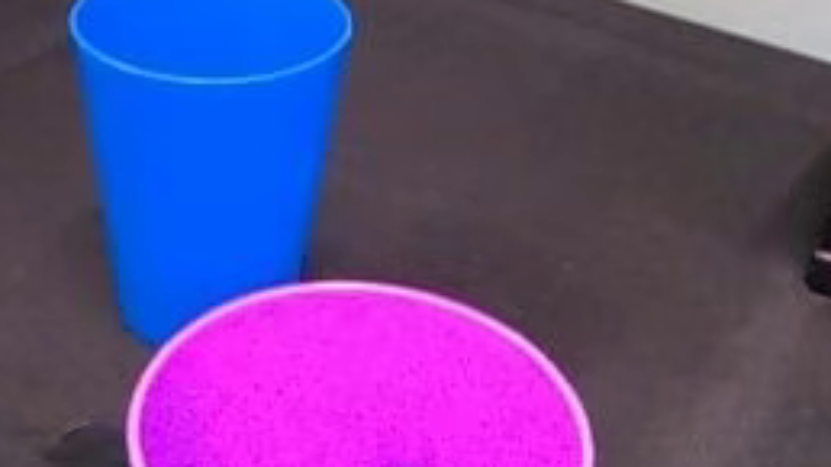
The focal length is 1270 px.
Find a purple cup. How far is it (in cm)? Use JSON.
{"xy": [362, 458], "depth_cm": 21.4}
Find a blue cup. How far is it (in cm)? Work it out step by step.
Position in the image: (227, 217)
Opposite edges: (93, 165), (331, 123)
Span in the image = √((331 - 93)² + (165 - 123)²) = 242 px
Real span ≈ 5.4 cm
Depth = focal length × real span / span in the image = 1270 × 5.4 / 242 = 28.3 cm
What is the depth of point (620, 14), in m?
0.49
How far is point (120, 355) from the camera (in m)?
0.31
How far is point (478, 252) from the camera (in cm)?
35.3
